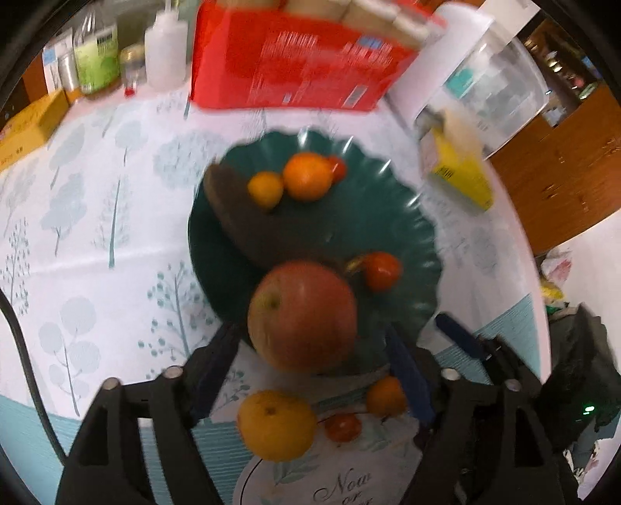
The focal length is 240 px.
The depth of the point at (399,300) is 21cm.
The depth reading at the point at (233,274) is 17cm.
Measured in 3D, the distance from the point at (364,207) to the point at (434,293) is 12cm.
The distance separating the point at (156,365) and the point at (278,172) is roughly 20cm.
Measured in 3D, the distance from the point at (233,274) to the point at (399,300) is 15cm.
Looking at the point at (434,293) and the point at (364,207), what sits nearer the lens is the point at (434,293).
